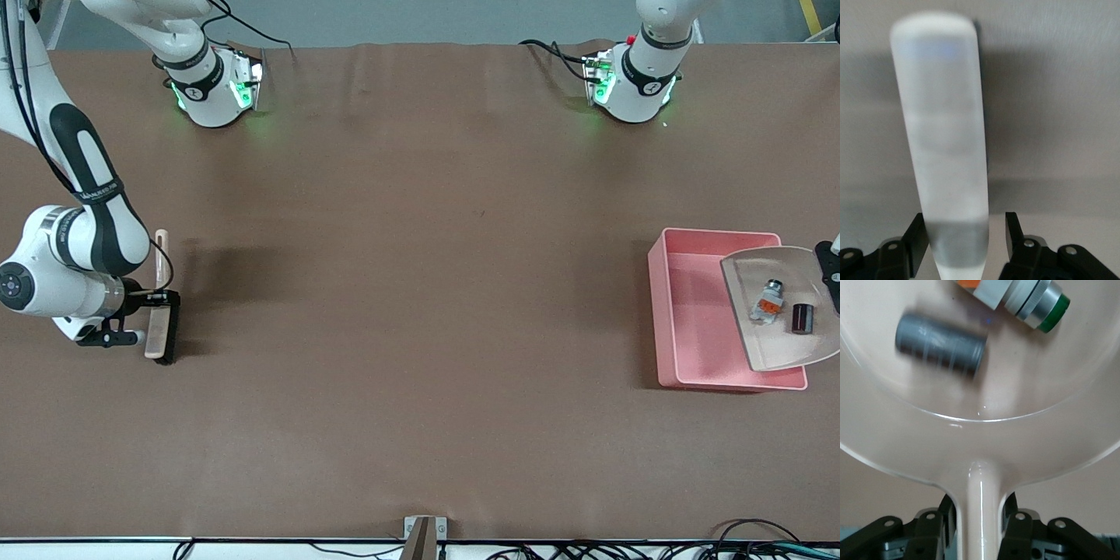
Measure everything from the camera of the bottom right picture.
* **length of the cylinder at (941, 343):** 5.8 centimetres
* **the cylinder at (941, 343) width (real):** 2.9 centimetres
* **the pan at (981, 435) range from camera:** 16.6 centimetres
